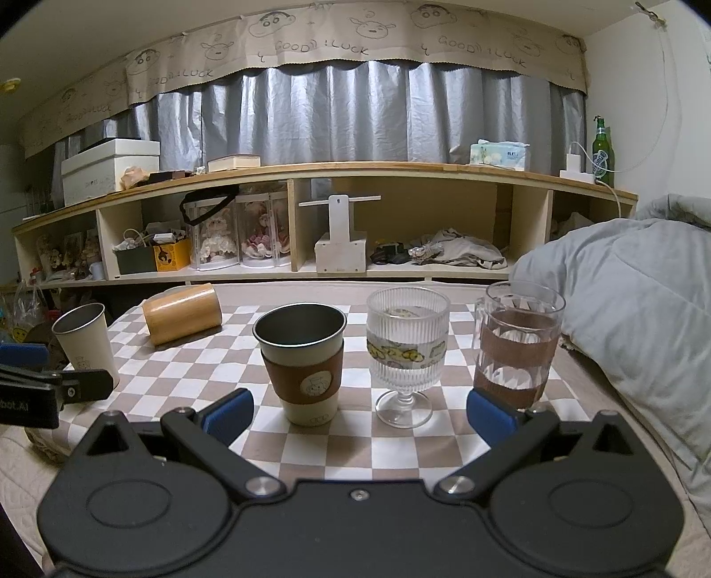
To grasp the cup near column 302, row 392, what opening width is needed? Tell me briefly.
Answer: It's about 7.0 centimeters across.
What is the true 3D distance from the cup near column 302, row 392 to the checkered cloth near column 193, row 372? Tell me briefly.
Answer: Best guess: 20.4 centimeters.
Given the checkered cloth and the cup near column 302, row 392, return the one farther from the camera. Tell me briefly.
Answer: The checkered cloth is farther.
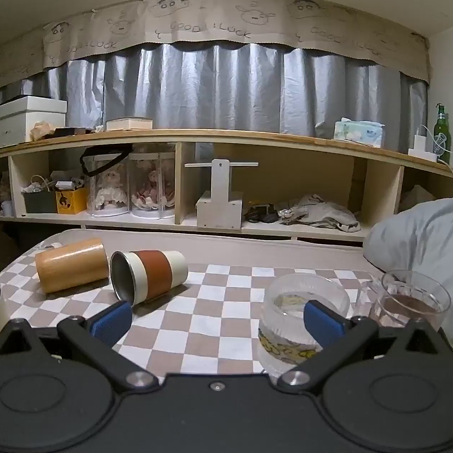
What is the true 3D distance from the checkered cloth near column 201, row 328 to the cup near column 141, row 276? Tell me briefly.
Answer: Best guess: 10.8 centimeters.
